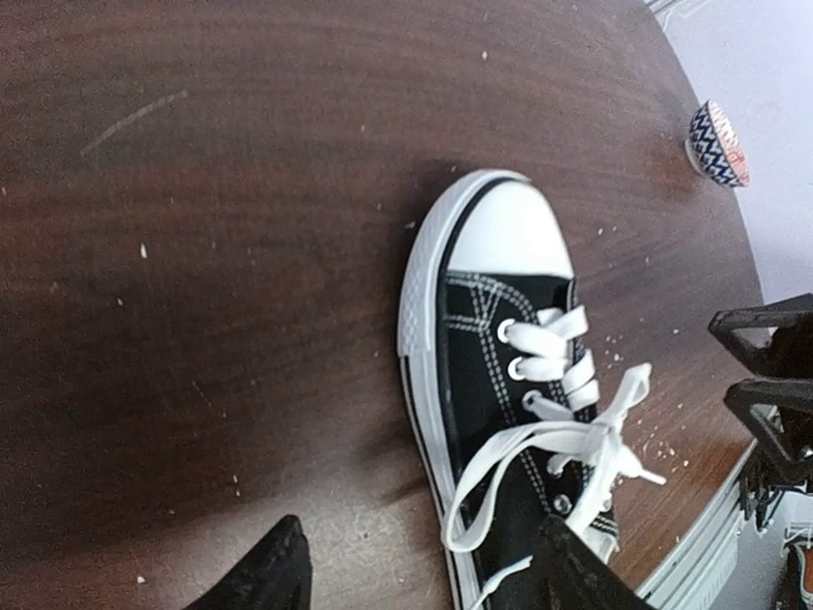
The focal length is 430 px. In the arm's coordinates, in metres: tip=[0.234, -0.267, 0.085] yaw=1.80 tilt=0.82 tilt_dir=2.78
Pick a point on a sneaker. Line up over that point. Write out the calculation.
Sneaker: at (526, 359)
Spot straight below the gripper: (318, 487)
Gap right in the image ~ 0.076 m
Gap up in the image ~ 0.053 m
Image right, in the arm's axes = (cos(yaw), sin(yaw)) = (cos(1.80), sin(1.80)) = (-0.227, 0.974)
Image up, in the arm's axes = (-sin(yaw), cos(yaw)) = (-0.974, -0.227)
Move = gap right * image right + gap up * image up = 0.076 * (-0.227, 0.974) + 0.053 * (-0.974, -0.227) = (-0.069, 0.062) m
New position = tip + move = (0.234, -0.267) + (-0.069, 0.062) = (0.165, -0.205) m
Length of the move = sqrt((-0.069)**2 + 0.062**2) = 0.093 m
Already lined up (within 0.02 m)? 0.093 >= 0.02, so no
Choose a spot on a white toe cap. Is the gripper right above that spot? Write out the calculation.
White toe cap: at (510, 235)
Spot straight below the gripper: (318, 487)
Gap right in the image ~ 0.066 m
Gap up in the image ~ 0.106 m
Image right, in the arm's axes = (cos(yaw), sin(yaw)) = (cos(1.80), sin(1.80)) = (-0.227, 0.974)
Image up, in the arm's axes = (-sin(yaw), cos(yaw)) = (-0.974, -0.227)
Move = gap right * image right + gap up * image up = 0.066 * (-0.227, 0.974) + 0.106 * (-0.974, -0.227) = (-0.118, 0.040) m
New position = tip + move = (0.234, -0.267) + (-0.118, 0.040) = (0.116, -0.227) m
Length of the move = sqrt((-0.118)**2 + 0.040**2) = 0.125 m
Lined up (within 0.02 m)? 0.125 >= 0.02, so no
